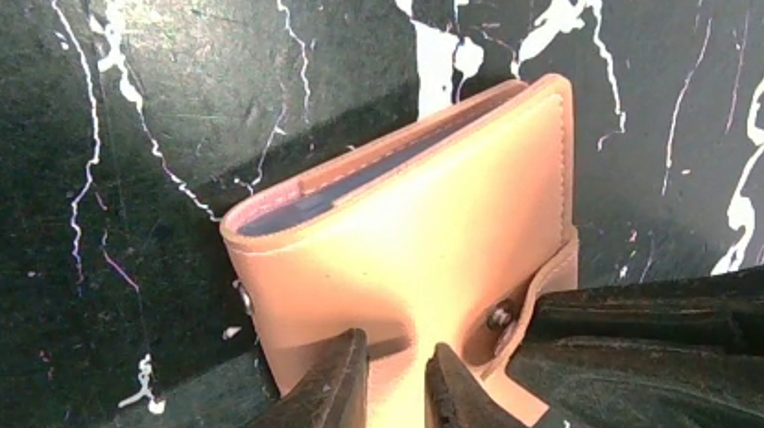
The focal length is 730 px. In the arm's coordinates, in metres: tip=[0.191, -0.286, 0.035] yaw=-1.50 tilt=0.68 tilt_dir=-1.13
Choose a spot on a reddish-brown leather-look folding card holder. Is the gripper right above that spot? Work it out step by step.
Reddish-brown leather-look folding card holder: at (425, 238)
Going straight down, the gripper lands at: (386, 347)
Offset right in the picture ≈ 0.009 m
Offset up in the picture ≈ 0.023 m
Picture right, in the arm's axes = (cos(yaw), sin(yaw)) = (cos(-1.50), sin(-1.50)) = (0.071, -0.997)
Picture up, in the arm's axes = (-sin(yaw), cos(yaw)) = (0.997, 0.071)
Move = offset right × picture right + offset up × picture up = 0.009 × (0.071, -0.997) + 0.023 × (0.997, 0.071) = (0.024, -0.007) m
Goal = tip + move = (0.191, -0.286) + (0.024, -0.007) = (0.215, -0.293) m
Distance to move = √(0.024² + (-0.007)²) = 0.025 m
Lined up (within 0.02 m)? 0.025 ≥ 0.02, so no
